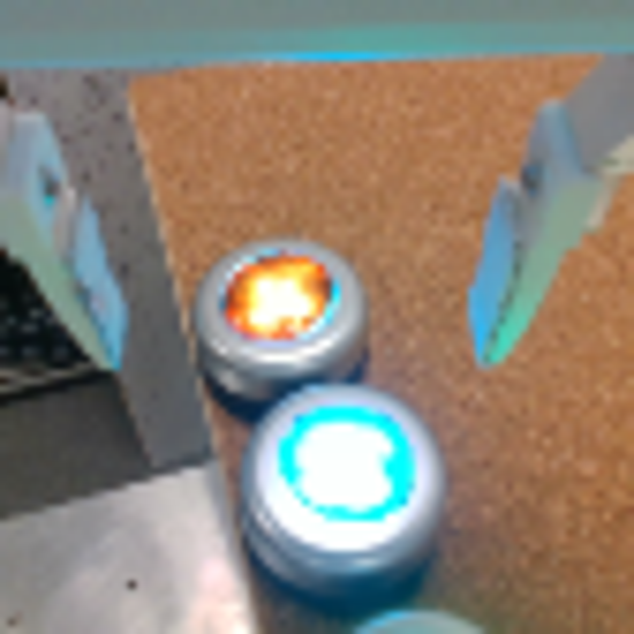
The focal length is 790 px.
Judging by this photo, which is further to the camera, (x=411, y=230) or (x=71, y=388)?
(x=71, y=388)

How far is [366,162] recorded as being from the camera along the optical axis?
1.345 feet

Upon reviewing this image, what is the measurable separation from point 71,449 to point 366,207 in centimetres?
158.1

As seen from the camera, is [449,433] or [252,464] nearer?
[252,464]

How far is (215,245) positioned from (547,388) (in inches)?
6.44

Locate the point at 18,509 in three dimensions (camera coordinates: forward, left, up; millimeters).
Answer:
(1726, 658, -414)

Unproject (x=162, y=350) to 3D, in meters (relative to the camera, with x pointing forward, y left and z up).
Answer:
(0.930, 0.190, -0.039)

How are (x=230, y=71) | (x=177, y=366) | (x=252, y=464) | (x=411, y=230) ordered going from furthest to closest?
(x=177, y=366), (x=230, y=71), (x=411, y=230), (x=252, y=464)

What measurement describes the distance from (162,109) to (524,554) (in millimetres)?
301

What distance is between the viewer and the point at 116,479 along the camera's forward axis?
1.754 meters

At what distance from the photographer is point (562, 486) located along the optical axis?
0.965 feet

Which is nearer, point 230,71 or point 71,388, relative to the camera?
point 230,71

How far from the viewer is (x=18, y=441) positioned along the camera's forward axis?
1.831 m

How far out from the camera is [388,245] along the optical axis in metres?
0.372

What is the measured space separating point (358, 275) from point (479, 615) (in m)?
0.156

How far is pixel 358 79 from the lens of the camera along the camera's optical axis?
1.492 ft

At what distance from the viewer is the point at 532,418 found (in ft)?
1.024

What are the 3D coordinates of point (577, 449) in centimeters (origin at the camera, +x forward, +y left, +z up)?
(30.4, -9.6, -5.0)

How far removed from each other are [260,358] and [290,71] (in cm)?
23.4

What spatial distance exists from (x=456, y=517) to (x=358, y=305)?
0.086m

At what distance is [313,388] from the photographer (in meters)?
0.278

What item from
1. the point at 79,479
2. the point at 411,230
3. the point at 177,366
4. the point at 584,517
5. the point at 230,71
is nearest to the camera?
the point at 584,517

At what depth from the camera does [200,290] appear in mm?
305
